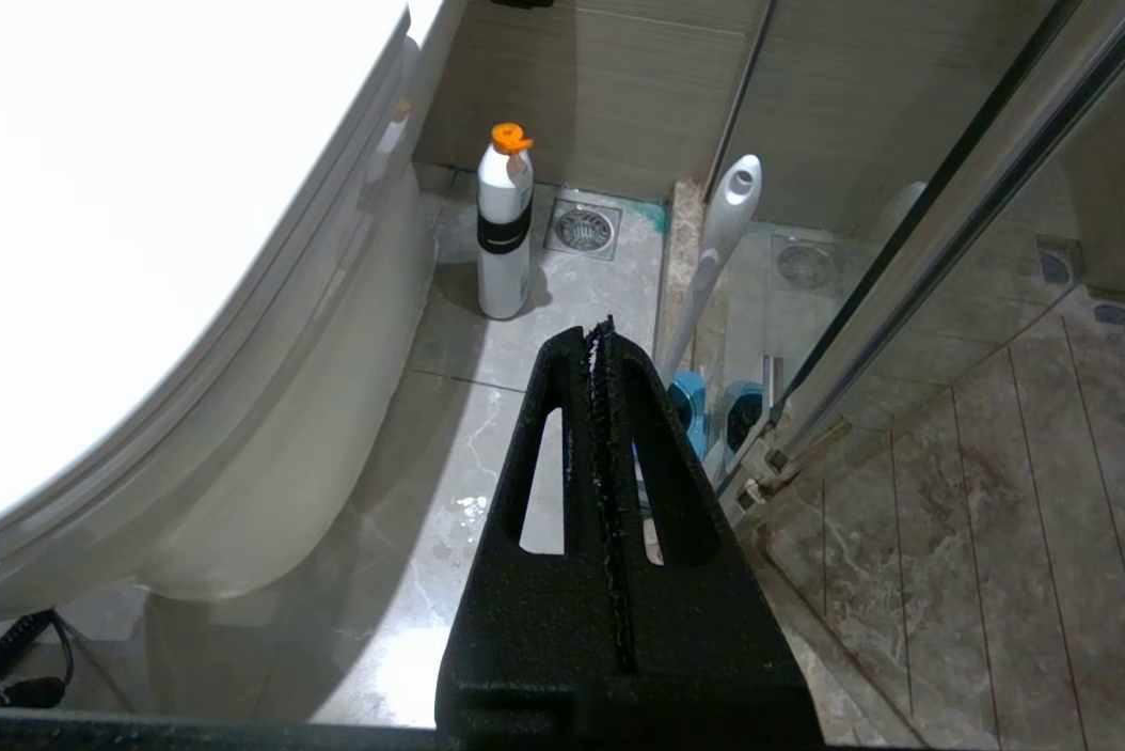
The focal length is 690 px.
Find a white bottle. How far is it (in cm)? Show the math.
Location: (506, 167)
Opposite edges: (477, 220), (530, 221)
Apparent size = √((530 − 477)² + (221 − 220)²) = 53 px
Real size ≈ 5.9 cm
Distance = focal length × real size ÷ apparent size = 690 × 5.9 ÷ 53 = 76.8 cm
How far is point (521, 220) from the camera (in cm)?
76.4
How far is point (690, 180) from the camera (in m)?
0.974
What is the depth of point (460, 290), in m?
0.927
